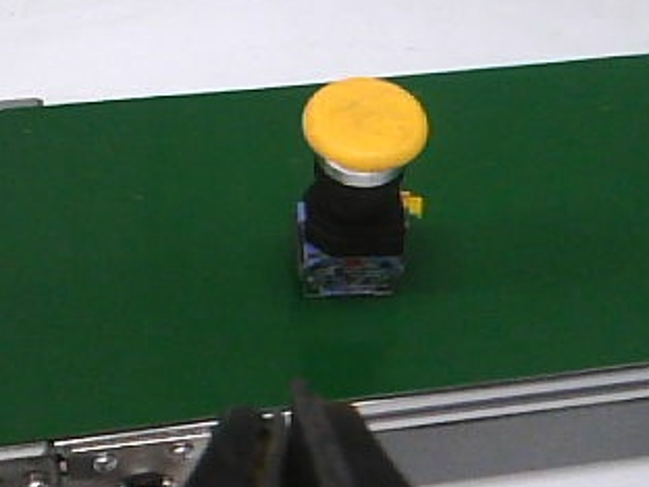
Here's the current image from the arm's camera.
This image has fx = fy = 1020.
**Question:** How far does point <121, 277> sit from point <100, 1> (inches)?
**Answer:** 9.6 inches.

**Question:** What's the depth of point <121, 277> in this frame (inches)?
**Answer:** 14.1 inches.

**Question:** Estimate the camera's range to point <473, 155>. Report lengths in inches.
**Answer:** 15.9 inches.

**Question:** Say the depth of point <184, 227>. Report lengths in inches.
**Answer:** 14.7 inches.

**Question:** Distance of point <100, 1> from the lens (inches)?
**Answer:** 21.6 inches.

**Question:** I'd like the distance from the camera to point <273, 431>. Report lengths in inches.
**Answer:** 4.4 inches.

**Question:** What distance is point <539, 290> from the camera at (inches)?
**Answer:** 14.4 inches.

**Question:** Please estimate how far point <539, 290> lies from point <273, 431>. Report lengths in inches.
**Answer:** 10.5 inches.

